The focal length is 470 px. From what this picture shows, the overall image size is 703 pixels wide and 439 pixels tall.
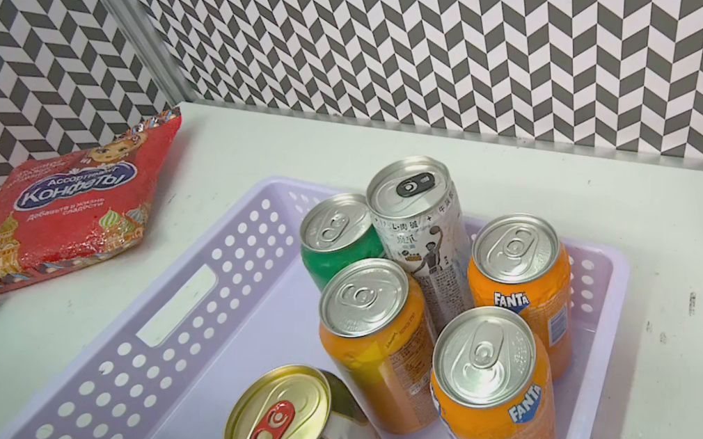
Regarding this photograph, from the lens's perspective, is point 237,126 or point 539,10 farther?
point 237,126

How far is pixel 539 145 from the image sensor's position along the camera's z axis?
1.699ft

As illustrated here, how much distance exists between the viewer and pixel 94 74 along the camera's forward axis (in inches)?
31.51

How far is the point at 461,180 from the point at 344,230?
214 millimetres

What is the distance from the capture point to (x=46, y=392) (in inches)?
14.86

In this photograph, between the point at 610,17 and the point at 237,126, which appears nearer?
the point at 610,17

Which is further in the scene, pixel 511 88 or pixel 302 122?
pixel 302 122

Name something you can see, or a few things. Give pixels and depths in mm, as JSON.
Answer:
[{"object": "lavender basket", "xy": [116, 368], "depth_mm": 401}]

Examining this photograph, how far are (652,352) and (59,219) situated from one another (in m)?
0.612

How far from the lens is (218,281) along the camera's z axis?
45.9 centimetres

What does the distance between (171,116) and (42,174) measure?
0.156 metres

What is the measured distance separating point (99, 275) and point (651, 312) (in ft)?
1.829

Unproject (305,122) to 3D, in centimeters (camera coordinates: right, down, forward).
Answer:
(-5.3, -12.5, 68.3)

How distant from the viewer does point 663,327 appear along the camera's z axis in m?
0.317

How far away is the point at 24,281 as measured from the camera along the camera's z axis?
605 millimetres

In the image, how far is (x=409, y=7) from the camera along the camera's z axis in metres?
0.517

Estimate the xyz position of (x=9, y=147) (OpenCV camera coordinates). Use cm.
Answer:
(-42.4, -8.8, 74.3)

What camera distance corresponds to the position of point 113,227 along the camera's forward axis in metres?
0.584
